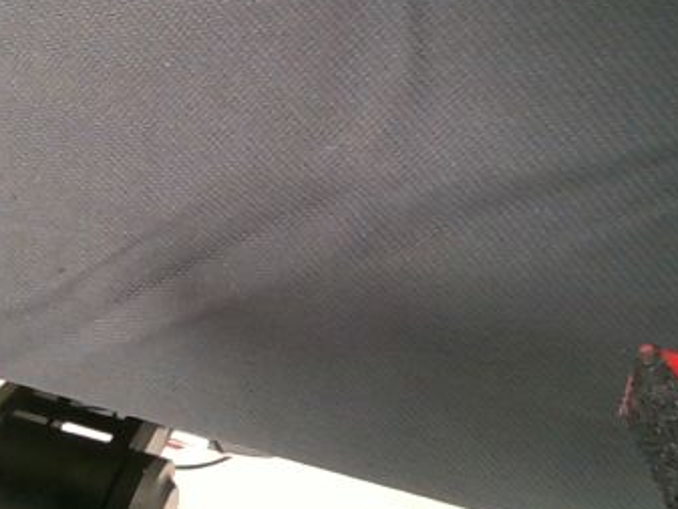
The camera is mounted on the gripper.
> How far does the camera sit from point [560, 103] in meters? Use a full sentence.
Looking through the camera, point [560, 103] is about 0.112 meters away.
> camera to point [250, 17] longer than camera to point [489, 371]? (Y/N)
N
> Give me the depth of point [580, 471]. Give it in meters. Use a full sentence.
Point [580, 471] sits 0.147 meters from the camera.
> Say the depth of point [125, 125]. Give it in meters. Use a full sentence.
Along the camera's viewing axis, point [125, 125] is 0.123 meters out.
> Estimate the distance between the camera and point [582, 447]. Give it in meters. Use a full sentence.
Point [582, 447] is at a depth of 0.144 meters.
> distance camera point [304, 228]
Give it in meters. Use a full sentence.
By my estimate, point [304, 228] is 0.129 meters from the camera.
